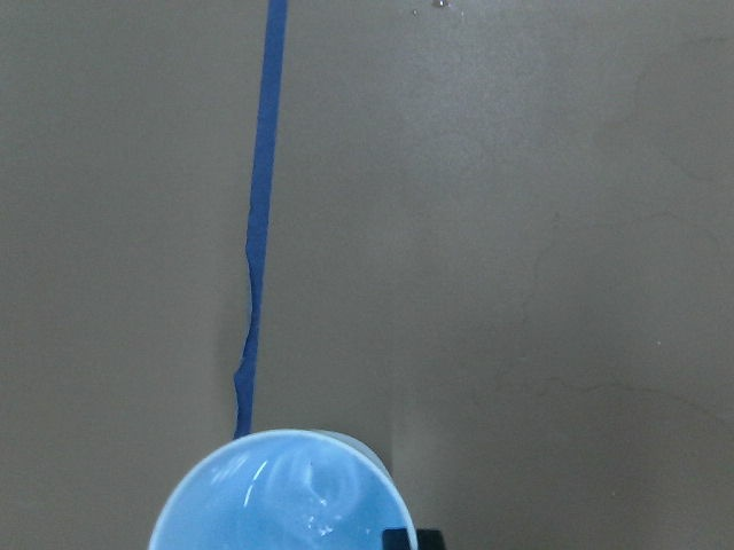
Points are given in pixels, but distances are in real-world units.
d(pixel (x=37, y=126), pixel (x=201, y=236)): 10.8 cm
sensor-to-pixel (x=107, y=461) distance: 24.0 cm
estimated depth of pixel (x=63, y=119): 27.0 cm
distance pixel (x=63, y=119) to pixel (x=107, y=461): 17.1 cm
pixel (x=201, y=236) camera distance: 25.4 cm
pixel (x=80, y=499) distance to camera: 23.8 cm
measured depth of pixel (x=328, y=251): 24.8 cm
